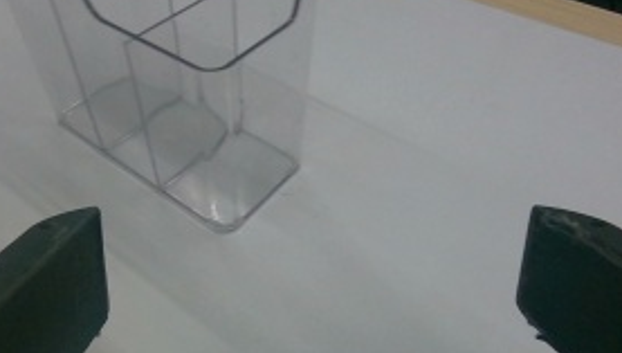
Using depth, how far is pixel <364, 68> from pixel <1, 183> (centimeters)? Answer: distance from pixel <364, 68> to pixel <1, 183> is roughly 22.0 centimeters
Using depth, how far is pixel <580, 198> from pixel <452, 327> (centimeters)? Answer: distance from pixel <580, 198> to pixel <452, 327> is roughly 10.2 centimeters
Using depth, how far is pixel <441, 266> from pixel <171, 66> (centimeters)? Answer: distance from pixel <441, 266> to pixel <171, 66> is roughly 13.9 centimeters
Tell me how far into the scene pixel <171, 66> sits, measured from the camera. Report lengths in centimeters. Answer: Along the camera's viewing axis, pixel <171, 66> is 16.2 centimeters out.
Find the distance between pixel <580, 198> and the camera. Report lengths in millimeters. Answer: Pixel <580, 198> lies at roughly 248 millimeters from the camera.
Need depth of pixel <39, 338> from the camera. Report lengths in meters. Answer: In this image, the depth of pixel <39, 338> is roughly 0.066 meters.
